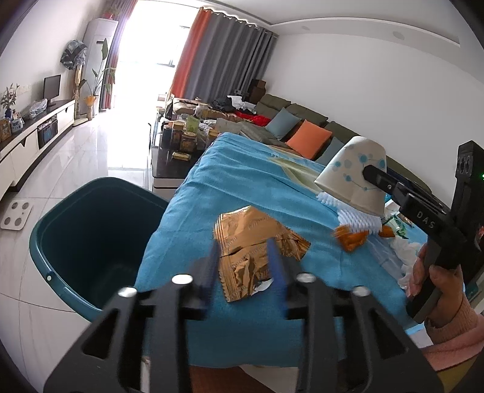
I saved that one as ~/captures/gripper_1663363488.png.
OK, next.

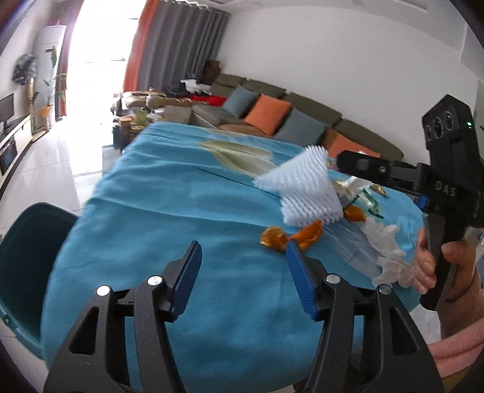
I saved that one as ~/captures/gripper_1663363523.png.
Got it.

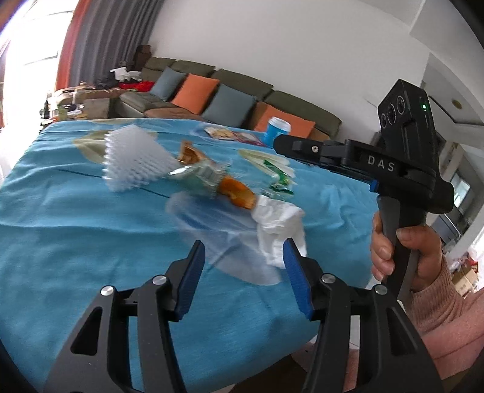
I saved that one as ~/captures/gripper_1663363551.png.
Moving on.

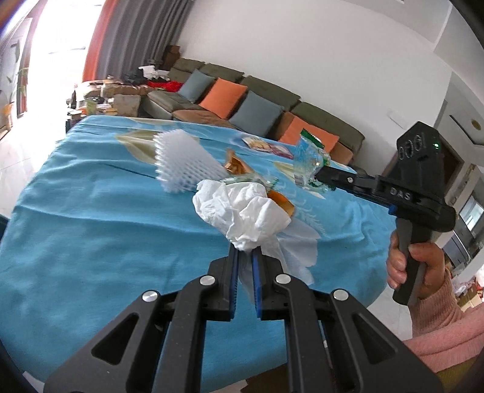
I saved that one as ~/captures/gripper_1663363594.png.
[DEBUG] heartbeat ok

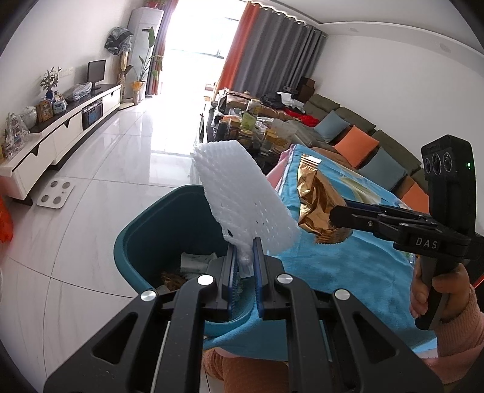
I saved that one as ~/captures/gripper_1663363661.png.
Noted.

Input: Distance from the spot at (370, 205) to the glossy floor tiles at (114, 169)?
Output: Straight line: 1417 mm.
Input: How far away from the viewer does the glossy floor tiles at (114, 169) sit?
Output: Close to 1101 mm.
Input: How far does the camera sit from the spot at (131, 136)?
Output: It's about 1501 mm away.
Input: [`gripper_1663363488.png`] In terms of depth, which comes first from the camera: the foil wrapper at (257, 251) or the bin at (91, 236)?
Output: The foil wrapper is in front.
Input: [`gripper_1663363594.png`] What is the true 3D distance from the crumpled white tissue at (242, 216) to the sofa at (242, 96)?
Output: Approximately 1686 mm.
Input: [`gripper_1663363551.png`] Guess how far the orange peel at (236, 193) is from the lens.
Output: I'd say 201 mm.
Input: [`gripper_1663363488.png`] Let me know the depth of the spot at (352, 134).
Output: Around 1548 mm.
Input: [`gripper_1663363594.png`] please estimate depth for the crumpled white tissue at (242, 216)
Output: Roughly 115 mm.
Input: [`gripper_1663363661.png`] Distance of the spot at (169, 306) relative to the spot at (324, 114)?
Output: Close to 2612 mm.
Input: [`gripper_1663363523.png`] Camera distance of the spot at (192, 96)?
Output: Estimated at 2112 mm.
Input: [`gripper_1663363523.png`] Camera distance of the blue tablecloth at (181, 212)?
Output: It's roughly 166 mm from the lens.
